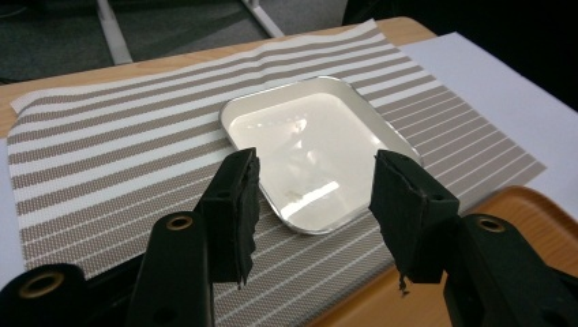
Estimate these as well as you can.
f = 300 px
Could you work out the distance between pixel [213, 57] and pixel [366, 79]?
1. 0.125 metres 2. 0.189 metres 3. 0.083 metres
2
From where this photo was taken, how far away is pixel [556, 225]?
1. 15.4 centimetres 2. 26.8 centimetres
2
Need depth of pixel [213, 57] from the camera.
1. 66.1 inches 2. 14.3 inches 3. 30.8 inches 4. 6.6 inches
2
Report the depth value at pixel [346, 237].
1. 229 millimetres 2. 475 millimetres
1
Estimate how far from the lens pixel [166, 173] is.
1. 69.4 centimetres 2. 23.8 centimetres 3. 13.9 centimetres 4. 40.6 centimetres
2
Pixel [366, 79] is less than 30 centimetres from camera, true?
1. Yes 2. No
2
